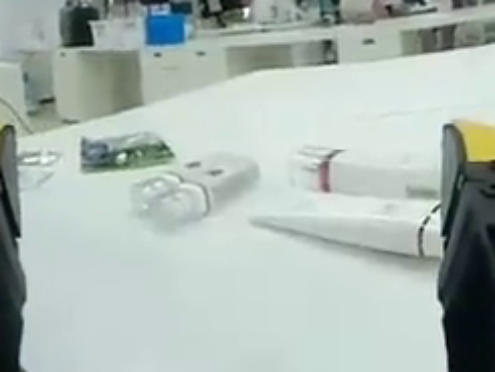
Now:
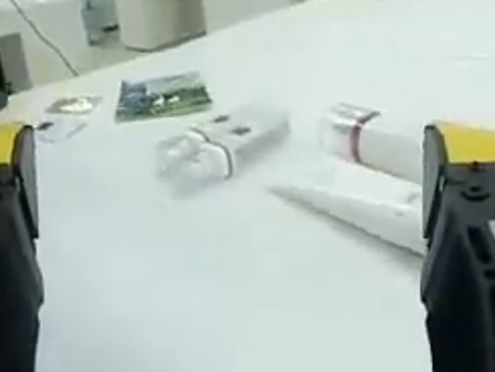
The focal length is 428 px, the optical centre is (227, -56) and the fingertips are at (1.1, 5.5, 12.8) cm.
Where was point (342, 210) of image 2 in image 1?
[330, 229]
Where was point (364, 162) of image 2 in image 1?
[340, 192]
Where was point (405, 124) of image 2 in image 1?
[372, 158]
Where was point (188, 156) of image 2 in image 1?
[166, 195]
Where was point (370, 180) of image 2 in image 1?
[353, 203]
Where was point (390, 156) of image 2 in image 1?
[362, 184]
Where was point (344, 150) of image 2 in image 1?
[315, 185]
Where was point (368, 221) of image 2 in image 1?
[360, 235]
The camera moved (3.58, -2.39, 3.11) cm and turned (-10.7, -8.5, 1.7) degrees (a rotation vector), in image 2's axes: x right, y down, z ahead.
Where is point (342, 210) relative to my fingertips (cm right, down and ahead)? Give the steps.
Same point in image 1: (330, 229)
Lens distortion: too large to triangulate
Depth by eye ≈ 23.1 cm
Right of the camera ≈ 7.5 cm
Down from the camera ≈ 17.2 cm
Offset = (right, down, depth) − fingertips = (7.5, 17.2, 23.1) − (1.1, 5.5, 12.8) = (6.4, 11.7, 10.3) cm
Would closing now pinch that exact spot? no
